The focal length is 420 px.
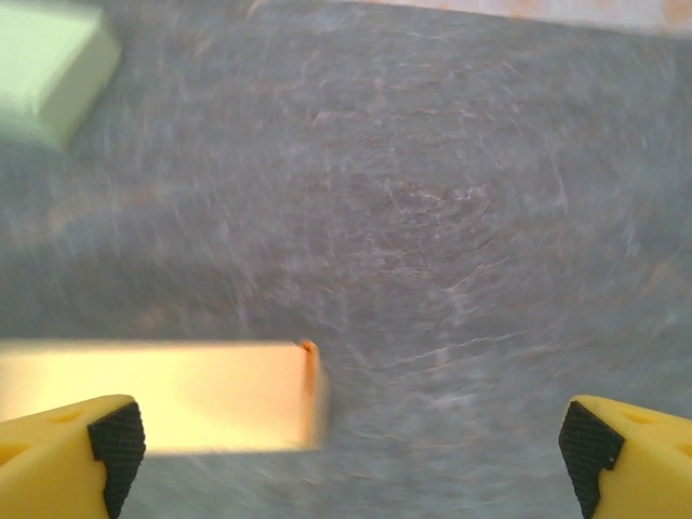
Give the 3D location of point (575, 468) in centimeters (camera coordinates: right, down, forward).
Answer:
(4.8, 4.5, 8.8)

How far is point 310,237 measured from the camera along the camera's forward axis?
312 millimetres

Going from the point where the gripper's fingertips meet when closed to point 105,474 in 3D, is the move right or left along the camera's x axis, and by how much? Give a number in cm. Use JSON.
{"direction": "left", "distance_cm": 4.7}

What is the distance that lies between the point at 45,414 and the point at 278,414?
0.312 feet

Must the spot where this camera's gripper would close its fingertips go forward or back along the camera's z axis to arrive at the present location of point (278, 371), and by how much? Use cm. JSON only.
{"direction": "forward", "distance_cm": 7.8}

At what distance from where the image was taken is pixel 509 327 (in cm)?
28.7

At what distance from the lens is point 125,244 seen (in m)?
0.31

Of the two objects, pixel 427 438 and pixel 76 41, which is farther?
pixel 76 41

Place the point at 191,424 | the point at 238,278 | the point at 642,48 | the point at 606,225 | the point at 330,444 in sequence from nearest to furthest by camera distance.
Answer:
the point at 191,424
the point at 330,444
the point at 238,278
the point at 606,225
the point at 642,48

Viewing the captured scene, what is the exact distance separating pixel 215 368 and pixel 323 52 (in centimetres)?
32.2

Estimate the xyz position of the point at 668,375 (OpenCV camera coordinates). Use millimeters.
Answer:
(210, 79, 276)

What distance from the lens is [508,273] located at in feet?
0.99

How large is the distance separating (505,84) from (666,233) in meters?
0.18

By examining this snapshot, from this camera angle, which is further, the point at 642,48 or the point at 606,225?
the point at 642,48

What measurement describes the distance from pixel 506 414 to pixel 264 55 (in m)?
0.36

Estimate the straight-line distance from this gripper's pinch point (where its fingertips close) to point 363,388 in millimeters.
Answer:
182

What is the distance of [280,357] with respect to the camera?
17.4 cm

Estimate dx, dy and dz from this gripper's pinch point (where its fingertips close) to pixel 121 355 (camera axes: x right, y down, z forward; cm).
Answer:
(-9.5, 0.6, 8.0)

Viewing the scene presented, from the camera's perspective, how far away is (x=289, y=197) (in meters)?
0.33

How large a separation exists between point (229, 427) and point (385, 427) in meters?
0.12

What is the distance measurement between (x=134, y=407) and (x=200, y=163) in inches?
10.92

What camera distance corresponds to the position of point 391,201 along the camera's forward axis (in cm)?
32.5

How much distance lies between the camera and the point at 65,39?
332 mm

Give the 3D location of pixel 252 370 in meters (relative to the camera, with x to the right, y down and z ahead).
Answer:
(-0.040, 0.046, 0.171)

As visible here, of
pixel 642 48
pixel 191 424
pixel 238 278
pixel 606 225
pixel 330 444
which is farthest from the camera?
pixel 642 48

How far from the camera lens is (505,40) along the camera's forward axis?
1.316 feet
